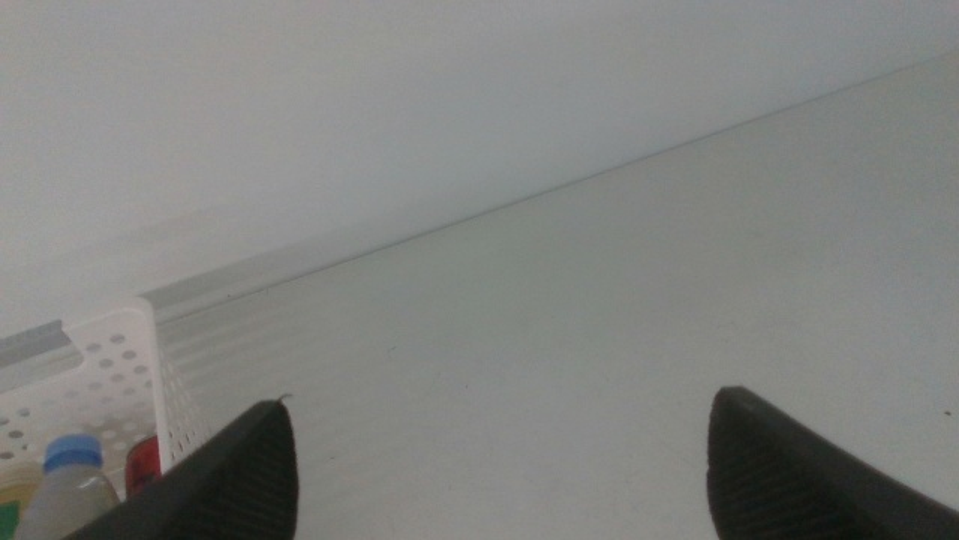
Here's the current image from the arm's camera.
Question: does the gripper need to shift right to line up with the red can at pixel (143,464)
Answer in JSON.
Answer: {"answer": false}

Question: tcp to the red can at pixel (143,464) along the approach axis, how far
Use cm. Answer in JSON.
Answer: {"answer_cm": 29.6}

